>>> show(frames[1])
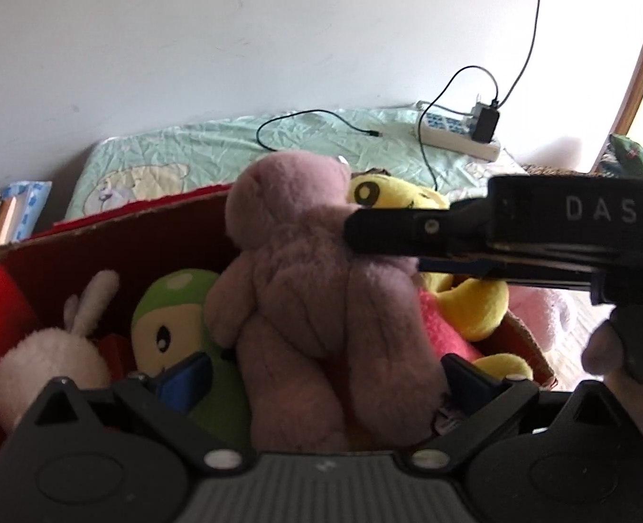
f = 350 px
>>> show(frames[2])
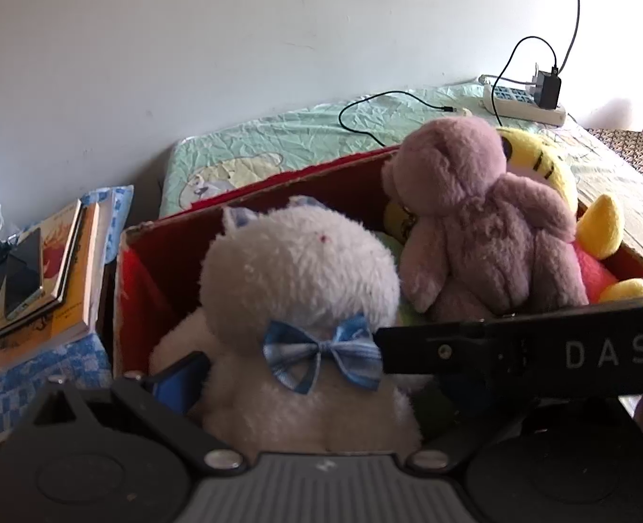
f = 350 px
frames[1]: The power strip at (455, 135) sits 569 mm from the camera.
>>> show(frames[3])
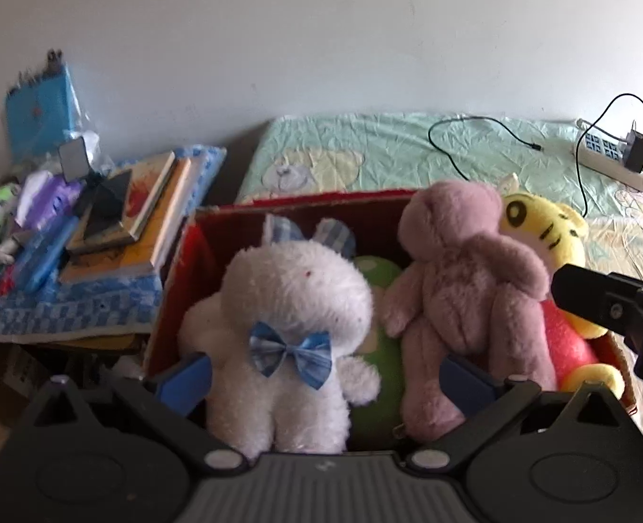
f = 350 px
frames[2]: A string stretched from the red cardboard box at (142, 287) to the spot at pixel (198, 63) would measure 465 mm.
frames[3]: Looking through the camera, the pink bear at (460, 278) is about 178 mm away.
